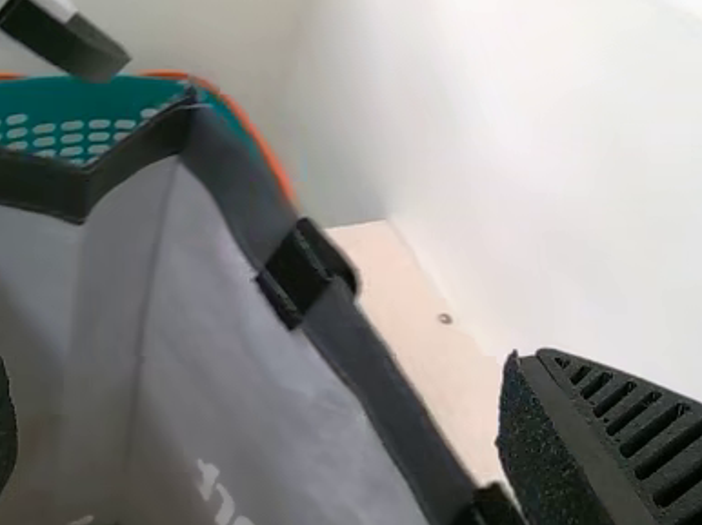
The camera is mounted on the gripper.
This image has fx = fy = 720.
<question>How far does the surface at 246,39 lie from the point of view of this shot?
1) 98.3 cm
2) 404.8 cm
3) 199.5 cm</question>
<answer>1</answer>
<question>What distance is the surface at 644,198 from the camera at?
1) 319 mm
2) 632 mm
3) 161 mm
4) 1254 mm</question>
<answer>2</answer>
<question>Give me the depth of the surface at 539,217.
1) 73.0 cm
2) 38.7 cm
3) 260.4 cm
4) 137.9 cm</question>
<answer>1</answer>
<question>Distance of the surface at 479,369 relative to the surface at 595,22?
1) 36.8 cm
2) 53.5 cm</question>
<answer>1</answer>
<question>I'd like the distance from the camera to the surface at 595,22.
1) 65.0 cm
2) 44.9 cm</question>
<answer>1</answer>
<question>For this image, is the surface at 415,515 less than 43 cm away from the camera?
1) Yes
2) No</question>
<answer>1</answer>
